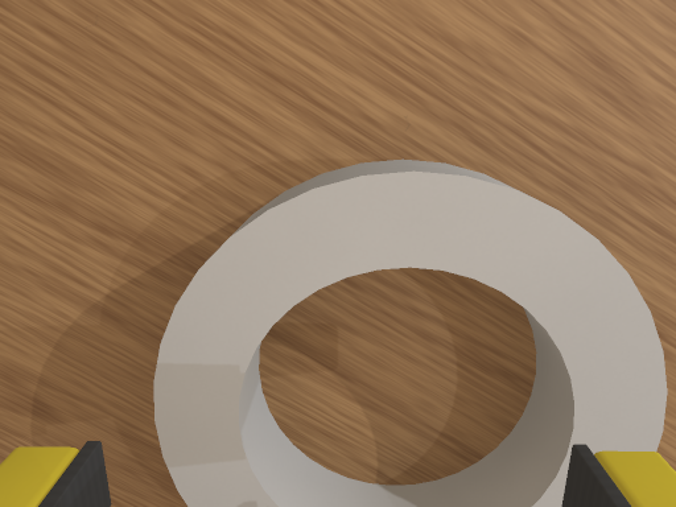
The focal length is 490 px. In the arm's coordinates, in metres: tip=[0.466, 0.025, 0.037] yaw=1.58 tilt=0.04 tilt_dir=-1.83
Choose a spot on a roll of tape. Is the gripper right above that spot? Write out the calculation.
Roll of tape: pixel (391, 230)
Going straight down, the gripper lands at: (345, 327)
Offset right in the picture ≈ 0.009 m
Offset up in the picture ≈ 0.033 m
Picture right, in the arm's axes = (cos(yaw), sin(yaw)) = (cos(1.58), sin(1.58)) = (-0.009, 1.000)
Picture up, in the arm's axes = (-sin(yaw), cos(yaw)) = (-1.000, -0.009)
Move = offset right * picture right + offset up * picture up = 0.009 * (-0.009, 1.000) + 0.033 * (-1.000, -0.009) = (-0.033, 0.009) m
Target = tip + move = (0.466, 0.025) + (-0.033, 0.009) = (0.433, 0.034) m
Distance to move = sqrt((-0.033)^2 + 0.009^2) = 0.034 m
Lined up (within 0.02 m)? 0.034 >= 0.02, so no
